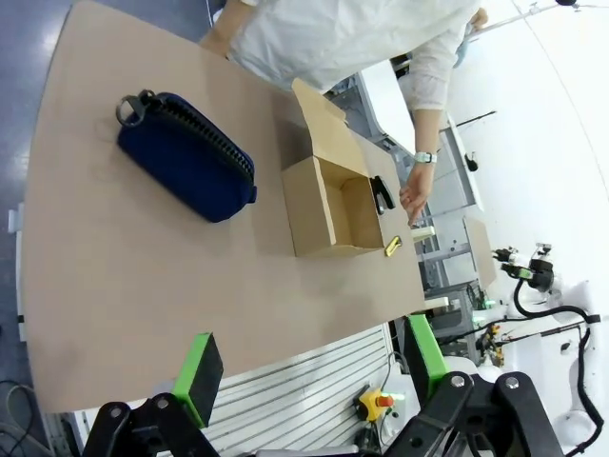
Could you estimate how far the point at (471, 97) is from the camera?
(A) 389.0 centimeters
(B) 1108.9 centimeters
(C) 656.8 centimeters
(D) 1872.3 centimeters
-> A
Let me know whether the black stapler near (383, 193) is farther from the camera than 50 centimeters.
(A) No
(B) Yes
-> B
What's the as-the-crow-flies distance from the yellow-and-black utility knife near (393, 247) to the point at (338, 20)?
(A) 112.5 centimeters
(B) 25.9 centimeters
(C) 68.9 centimeters
(D) 42.2 centimeters
-> C
Please report the distance between the lens and the yellow-and-black utility knife near (393, 247).
(A) 19.3 centimeters
(B) 34.2 centimeters
(C) 60.5 centimeters
(D) 107.0 centimeters
-> D
Say which is nearer to the lens: the point at (166, 236) or the point at (338, 20).
(A) the point at (338, 20)
(B) the point at (166, 236)
-> B
Where along the depth axis is the navy-blue pouch near (186, 154), counting from the camera?
(A) 85.9 centimeters
(B) 61.4 centimeters
(C) 31.3 centimeters
(D) 43.8 centimeters
-> D
Relative to the camera, is the point at (360, 406) farther off than the point at (554, 114)?
(A) Yes
(B) No
-> B
How far off is the point at (578, 101) from whoever took this picture?
(A) 305.3 centimeters
(B) 141.3 centimeters
(C) 30.2 centimeters
(D) 65.4 centimeters
-> A
